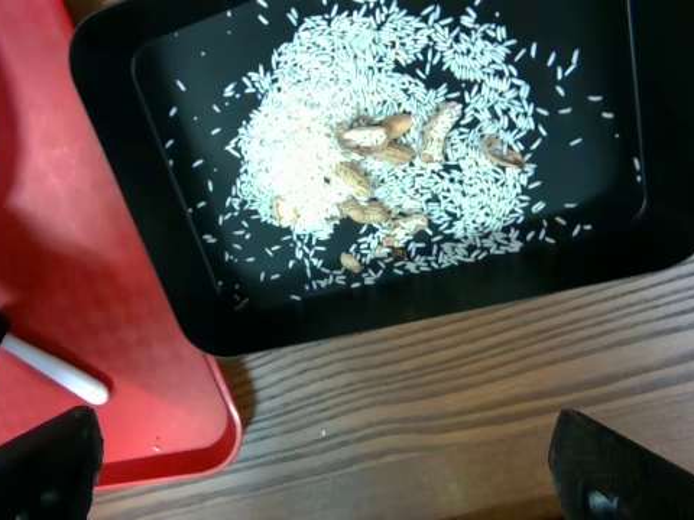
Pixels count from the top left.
Input: What's the distance between the gripper's fingertips and the red tray at column 45, row 252, in cm? Round it. Leave out the unit.
Output: 28
Input: right shift needed to reach the black tray at column 649, row 214?
Output: yes
Input: How far does the camera sit from the black tray at column 649, row 214, in cm? Round it. Leave out the unit.
Output: 24
